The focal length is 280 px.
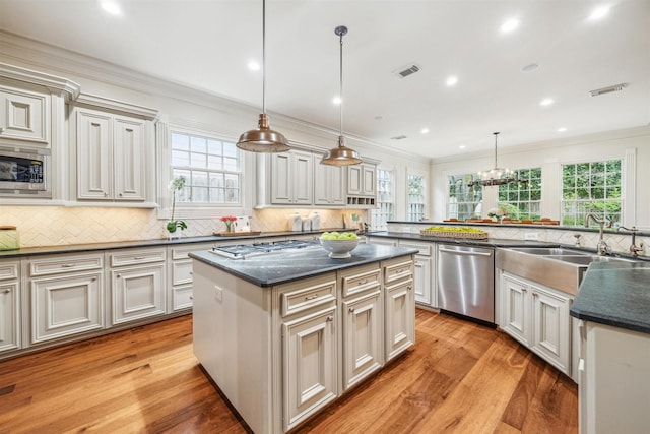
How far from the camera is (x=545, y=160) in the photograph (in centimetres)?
664

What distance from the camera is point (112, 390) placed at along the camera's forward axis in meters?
2.02

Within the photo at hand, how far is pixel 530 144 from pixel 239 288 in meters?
7.93

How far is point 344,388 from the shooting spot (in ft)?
6.20

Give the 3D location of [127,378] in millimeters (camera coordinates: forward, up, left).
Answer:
(2160, -1260, 1541)

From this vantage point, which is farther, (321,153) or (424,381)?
(321,153)

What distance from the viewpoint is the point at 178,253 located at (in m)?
3.29

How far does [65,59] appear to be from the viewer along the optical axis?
9.77 feet

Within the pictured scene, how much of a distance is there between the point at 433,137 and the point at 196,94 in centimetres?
496

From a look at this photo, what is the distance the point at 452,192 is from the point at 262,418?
326 inches

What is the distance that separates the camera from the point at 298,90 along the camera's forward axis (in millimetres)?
3896

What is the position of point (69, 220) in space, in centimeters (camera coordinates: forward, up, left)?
(308, -3, 284)

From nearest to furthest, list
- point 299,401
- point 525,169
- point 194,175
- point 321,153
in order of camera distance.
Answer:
1. point 299,401
2. point 194,175
3. point 321,153
4. point 525,169

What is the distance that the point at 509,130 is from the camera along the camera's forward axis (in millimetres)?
5746

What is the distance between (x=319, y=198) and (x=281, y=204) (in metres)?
0.82

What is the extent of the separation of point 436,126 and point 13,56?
19.7 ft

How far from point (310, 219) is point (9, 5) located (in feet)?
13.3

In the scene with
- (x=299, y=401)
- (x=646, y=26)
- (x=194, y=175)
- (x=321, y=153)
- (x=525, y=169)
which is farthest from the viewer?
(x=525, y=169)

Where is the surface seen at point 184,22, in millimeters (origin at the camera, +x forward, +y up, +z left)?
(2502, 1753, 1271)

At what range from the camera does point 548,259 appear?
229 centimetres

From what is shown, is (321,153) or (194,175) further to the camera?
(321,153)

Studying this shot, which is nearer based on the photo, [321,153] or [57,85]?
[57,85]

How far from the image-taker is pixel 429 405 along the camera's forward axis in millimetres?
1889
